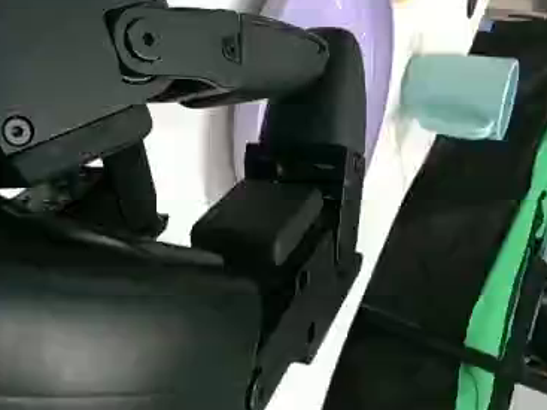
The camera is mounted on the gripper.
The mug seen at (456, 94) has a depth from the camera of 20.8 inches.
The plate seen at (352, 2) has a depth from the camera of 14.9 inches.
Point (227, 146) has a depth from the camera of 12.4 inches.
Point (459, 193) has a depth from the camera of 40.9 inches.
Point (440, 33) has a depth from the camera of 25.1 inches.
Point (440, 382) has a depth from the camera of 36.9 inches.
